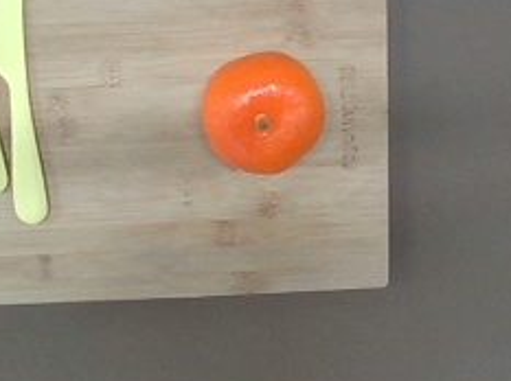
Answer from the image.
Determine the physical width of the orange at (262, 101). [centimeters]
7.2

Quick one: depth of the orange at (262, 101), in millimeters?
496

